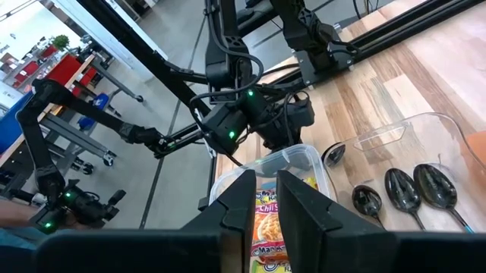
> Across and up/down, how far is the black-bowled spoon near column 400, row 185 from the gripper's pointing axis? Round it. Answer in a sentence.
The in-plane displacement from the gripper axis to the black-bowled spoon near column 400, row 185 amounts to 9 inches right and 6 inches down.
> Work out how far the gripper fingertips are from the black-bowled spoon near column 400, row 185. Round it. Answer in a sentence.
From the end effector fingertips to the black-bowled spoon near column 400, row 185 it is 14 inches.
